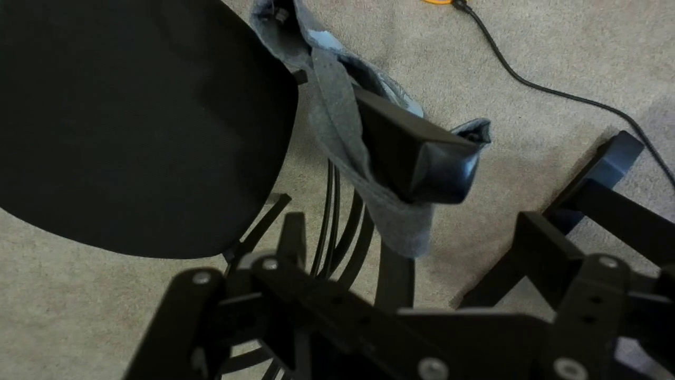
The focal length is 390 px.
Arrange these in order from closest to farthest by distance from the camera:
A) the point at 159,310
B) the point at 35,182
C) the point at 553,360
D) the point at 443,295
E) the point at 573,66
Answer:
the point at 553,360
the point at 159,310
the point at 35,182
the point at 573,66
the point at 443,295

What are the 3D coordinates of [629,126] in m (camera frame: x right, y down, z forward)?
(0.757, -0.169, 1.010)

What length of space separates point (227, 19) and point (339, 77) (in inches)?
13.55

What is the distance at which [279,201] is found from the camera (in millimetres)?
1058

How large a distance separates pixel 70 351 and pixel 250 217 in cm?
114.7

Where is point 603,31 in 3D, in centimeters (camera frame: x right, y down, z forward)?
(63.7, -38.6, 93.5)

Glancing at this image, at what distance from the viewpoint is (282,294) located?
10.0 centimetres

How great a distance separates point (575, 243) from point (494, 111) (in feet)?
1.551

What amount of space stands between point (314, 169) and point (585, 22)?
76.0 cm

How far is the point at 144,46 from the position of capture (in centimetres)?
53.4

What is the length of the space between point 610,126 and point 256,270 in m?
1.177

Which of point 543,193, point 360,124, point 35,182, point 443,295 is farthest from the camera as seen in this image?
point 443,295

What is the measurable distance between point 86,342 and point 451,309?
1.224 metres

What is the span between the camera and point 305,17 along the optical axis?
15.75 inches

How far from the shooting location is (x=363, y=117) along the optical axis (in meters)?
0.225

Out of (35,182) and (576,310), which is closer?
(576,310)

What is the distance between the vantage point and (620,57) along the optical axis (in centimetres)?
95.5

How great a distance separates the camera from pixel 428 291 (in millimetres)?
1204

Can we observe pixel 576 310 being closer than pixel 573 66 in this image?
Yes

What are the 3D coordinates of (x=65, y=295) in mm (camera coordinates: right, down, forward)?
(-888, 337, 1250)

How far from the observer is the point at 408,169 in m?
0.156

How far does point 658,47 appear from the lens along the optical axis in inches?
37.18

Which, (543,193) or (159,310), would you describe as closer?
(159,310)
